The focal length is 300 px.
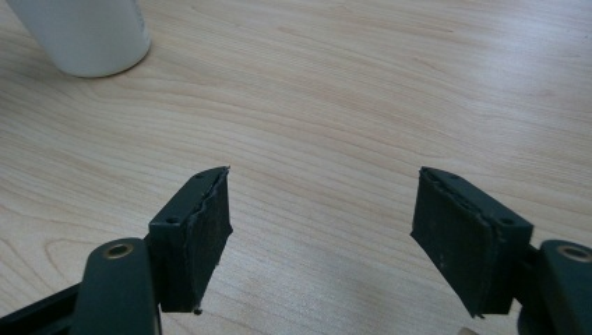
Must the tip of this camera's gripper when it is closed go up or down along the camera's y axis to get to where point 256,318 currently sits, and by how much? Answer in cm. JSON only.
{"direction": "down", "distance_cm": 5.1}

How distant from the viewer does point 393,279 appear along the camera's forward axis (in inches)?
5.05

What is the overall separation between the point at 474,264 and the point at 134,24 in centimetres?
23.9

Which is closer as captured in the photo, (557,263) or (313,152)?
(557,263)

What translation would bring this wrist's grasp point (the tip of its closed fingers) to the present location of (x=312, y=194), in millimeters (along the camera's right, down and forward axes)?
(0, 5, 42)

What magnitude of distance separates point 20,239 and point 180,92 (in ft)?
0.38

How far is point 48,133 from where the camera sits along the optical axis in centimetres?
17.9

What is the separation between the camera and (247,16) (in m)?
0.27

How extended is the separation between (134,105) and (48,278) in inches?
4.36

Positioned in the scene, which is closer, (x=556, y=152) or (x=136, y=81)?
(x=556, y=152)

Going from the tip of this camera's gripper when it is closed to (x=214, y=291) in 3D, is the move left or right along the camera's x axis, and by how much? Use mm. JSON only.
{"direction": "left", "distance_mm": 42}

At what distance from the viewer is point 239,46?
0.782ft

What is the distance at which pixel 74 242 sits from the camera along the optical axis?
0.14 metres

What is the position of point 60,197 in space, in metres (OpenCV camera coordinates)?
(-0.118, 0.015, 0.152)

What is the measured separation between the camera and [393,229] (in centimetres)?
14.3

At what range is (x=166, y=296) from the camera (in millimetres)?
67

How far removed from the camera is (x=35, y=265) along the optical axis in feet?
0.43

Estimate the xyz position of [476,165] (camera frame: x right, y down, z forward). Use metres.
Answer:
(0.101, -0.002, 0.167)

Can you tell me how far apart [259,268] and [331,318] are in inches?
1.42

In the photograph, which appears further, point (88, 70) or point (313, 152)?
point (88, 70)

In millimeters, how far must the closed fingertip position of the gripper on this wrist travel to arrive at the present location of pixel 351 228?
41

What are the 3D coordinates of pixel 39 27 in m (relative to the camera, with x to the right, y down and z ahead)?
(-0.155, -0.086, 0.183)

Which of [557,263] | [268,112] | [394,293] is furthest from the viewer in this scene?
[268,112]

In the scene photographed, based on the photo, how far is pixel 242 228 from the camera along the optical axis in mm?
142

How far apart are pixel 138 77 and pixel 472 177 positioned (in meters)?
0.22

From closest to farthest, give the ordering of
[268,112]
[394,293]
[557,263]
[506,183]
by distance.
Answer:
[557,263] → [394,293] → [506,183] → [268,112]

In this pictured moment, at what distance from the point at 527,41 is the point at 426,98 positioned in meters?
0.13
